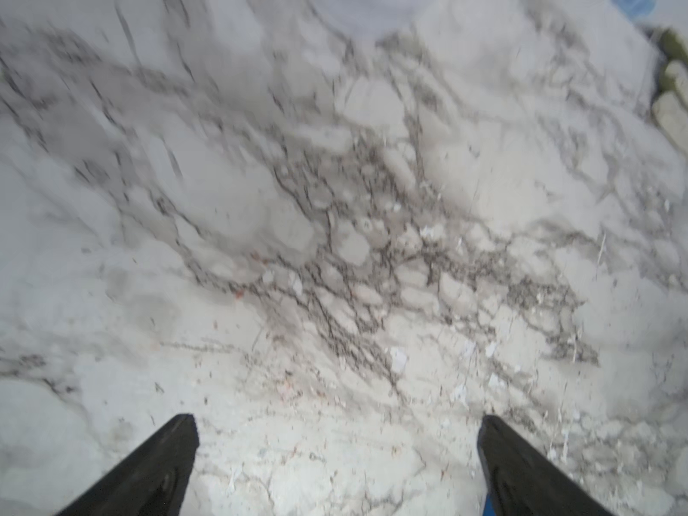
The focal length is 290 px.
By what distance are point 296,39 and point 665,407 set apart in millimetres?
462

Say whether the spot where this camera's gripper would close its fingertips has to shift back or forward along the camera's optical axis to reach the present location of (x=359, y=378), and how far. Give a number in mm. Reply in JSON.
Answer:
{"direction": "forward", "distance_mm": 103}

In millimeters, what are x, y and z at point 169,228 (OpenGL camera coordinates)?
(-102, 16, -165)

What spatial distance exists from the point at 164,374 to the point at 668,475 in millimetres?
463

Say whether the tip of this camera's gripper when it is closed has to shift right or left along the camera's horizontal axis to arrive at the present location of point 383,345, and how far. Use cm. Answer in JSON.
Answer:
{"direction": "right", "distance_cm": 3.1}

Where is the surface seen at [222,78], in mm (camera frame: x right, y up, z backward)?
(-77, 106, -181)

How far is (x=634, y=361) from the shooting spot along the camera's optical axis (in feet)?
0.94

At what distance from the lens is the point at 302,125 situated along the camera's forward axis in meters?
0.20

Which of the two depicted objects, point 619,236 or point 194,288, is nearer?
point 194,288

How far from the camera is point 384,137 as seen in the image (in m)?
0.22

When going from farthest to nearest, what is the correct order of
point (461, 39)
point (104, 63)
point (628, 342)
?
1. point (628, 342)
2. point (461, 39)
3. point (104, 63)

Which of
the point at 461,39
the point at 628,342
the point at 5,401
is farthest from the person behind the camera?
the point at 628,342

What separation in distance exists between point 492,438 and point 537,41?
1.088 feet

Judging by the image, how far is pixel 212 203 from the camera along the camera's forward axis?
17.4 centimetres

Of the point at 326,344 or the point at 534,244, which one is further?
the point at 534,244

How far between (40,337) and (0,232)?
54 mm

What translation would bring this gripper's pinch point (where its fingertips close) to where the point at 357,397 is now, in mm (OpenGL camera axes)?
(12, -37, -102)

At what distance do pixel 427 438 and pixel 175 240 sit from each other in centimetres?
21.2

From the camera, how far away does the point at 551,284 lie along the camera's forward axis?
10.25 inches

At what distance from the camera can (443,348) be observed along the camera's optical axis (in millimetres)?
220

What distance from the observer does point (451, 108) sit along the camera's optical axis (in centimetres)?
23.8

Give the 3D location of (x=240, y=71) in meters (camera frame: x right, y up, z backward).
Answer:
(-0.067, 0.112, -0.185)

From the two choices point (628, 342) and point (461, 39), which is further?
point (628, 342)

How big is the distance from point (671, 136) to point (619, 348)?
0.23 m

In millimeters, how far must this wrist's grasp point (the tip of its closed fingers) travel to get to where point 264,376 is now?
96

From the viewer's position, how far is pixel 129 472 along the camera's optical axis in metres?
0.07

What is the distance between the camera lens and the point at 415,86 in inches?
9.00
